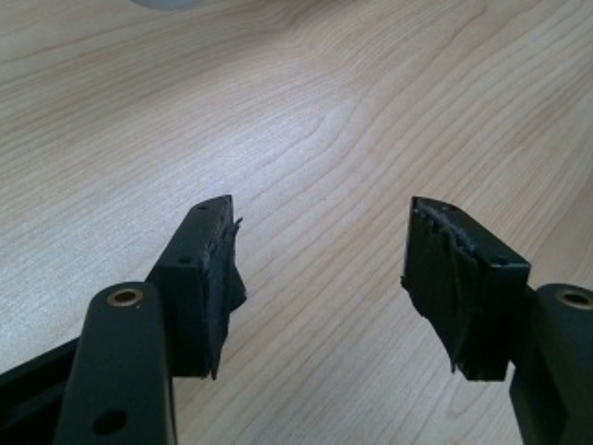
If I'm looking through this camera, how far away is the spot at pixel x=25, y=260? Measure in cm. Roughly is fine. 13 centimetres
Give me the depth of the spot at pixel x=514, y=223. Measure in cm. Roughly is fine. 21 centimetres
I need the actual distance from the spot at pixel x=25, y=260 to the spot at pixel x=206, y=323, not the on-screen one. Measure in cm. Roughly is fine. 9 centimetres
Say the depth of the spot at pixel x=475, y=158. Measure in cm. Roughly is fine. 21 centimetres
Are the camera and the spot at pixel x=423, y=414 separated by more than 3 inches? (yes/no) yes
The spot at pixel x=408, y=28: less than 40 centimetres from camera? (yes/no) yes
